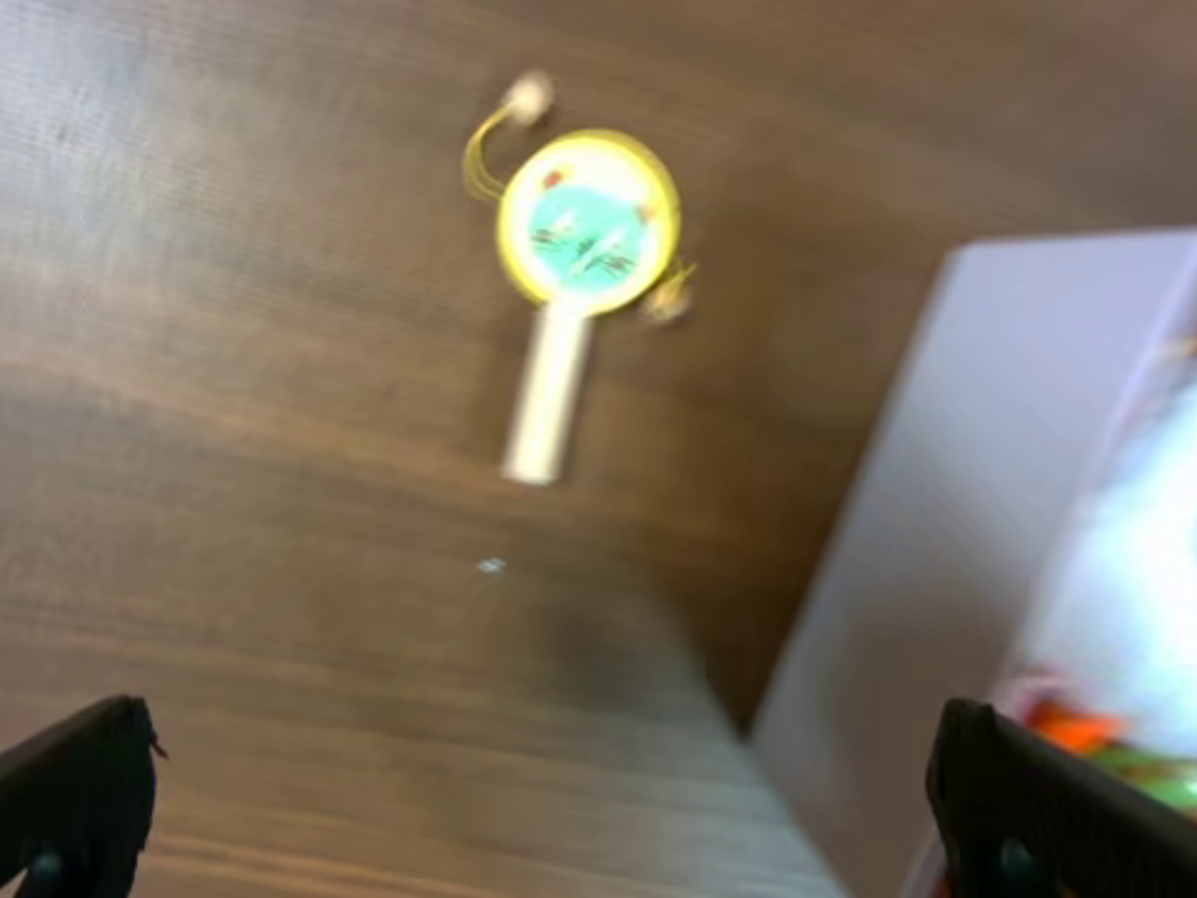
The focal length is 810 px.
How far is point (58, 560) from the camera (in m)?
0.242
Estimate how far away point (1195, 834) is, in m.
0.062
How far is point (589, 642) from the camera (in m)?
0.273
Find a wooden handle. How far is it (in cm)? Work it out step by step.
Location: (542, 415)
Edge pixels: (528, 482), (568, 301)
Size in pixels = √((568 − 528)² + (482 − 301)²) = 185 px
Real size ≈ 5.4 cm
Depth = focal length × real size / size in pixels = 810 × 5.4 / 185 = 23.6 cm
